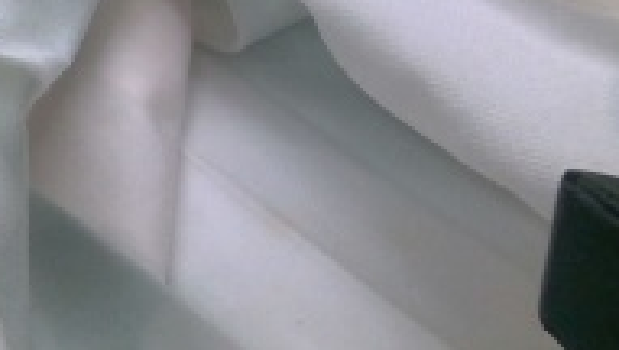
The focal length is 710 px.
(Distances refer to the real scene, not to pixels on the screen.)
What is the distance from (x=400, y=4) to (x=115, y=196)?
0.09m

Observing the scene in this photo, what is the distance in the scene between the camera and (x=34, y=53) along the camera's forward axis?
173mm

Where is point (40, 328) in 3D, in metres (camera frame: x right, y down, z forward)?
(-0.069, 0.040, 0.172)

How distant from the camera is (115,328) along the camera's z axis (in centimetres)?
16.9

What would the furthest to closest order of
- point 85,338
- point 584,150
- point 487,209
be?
point 487,209, point 85,338, point 584,150

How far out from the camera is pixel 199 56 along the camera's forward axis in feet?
0.77

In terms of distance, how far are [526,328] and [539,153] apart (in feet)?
0.21

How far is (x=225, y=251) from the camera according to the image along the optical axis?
0.627ft

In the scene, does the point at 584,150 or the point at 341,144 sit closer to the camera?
the point at 584,150

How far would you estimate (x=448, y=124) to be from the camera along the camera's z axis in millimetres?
148

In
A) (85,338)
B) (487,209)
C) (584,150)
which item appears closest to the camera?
(584,150)

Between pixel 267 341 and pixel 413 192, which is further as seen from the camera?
pixel 413 192

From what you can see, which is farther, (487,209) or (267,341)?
(487,209)

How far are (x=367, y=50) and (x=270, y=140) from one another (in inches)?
2.39

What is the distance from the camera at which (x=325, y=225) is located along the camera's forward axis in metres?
0.20

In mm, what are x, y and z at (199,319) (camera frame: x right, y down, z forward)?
(-28, 36, 175)

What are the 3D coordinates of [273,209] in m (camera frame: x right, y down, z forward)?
(-0.011, 0.009, 0.200)

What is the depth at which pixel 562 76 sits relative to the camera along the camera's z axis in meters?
0.14

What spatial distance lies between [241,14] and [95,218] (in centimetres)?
8.2

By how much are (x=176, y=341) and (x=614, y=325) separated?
0.339 ft

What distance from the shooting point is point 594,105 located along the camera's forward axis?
133mm

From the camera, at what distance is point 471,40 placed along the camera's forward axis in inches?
5.75

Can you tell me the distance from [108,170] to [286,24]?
7.9cm
